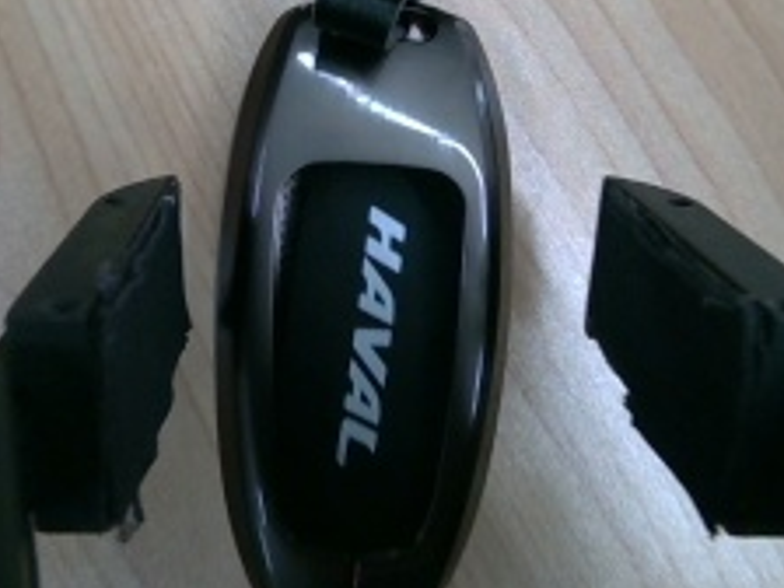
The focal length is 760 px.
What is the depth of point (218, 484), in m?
0.118
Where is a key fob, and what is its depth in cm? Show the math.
Position in the image: (365, 274)
Endpoints: (218, 306), (505, 306)
Size in pixels = 505 - 218 = 287 px
Actual size: about 3.9 cm
Depth = focal length * actual size / size in pixels = 760 * 3.9 / 287 = 10.3 cm
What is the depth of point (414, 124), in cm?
9.5
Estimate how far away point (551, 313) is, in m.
0.122
